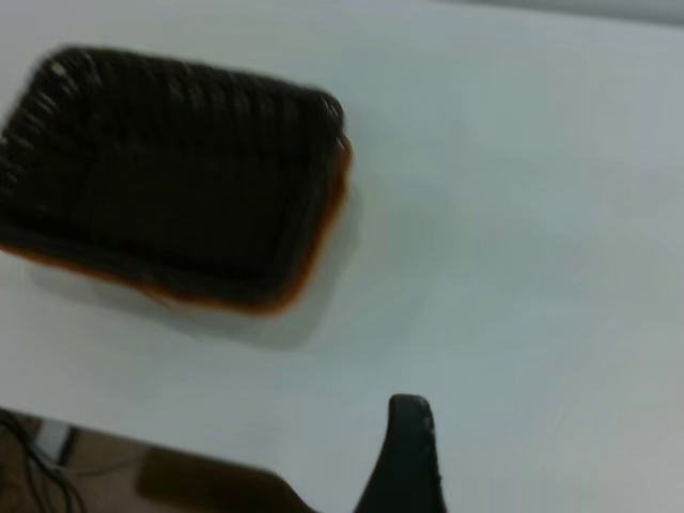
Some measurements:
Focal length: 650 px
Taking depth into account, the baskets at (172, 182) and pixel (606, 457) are 46.7 centimetres apart.
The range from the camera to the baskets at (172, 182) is 65.4 centimetres.
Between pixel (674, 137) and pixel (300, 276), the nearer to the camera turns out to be pixel (300, 276).
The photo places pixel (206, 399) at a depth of 57.6 centimetres.
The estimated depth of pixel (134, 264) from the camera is 51.8 centimetres.
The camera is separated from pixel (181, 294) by 52.6 centimetres.
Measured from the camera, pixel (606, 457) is 52.8 centimetres away.
